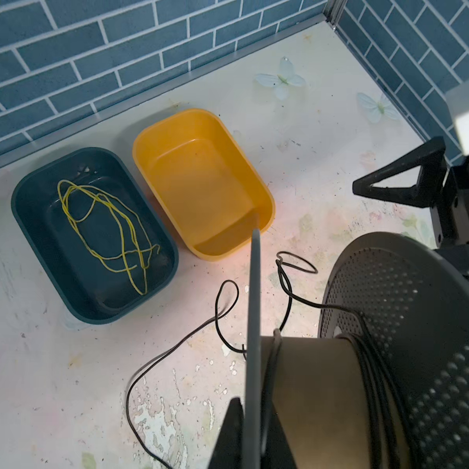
With the gripper opened to 40 cm, will the yellow bin at (210, 189) fit between the fingers? Yes or no?
Yes.
Which one is more in the foreground, the dark blue bin at (98, 294) or the yellow bin at (210, 189)? Answer in a sentence.
The dark blue bin is nearer.
From the yellow bin at (210, 189), how far is the dark blue bin at (98, 294)? Tell me briefly.
Best guess: 25.3 cm.
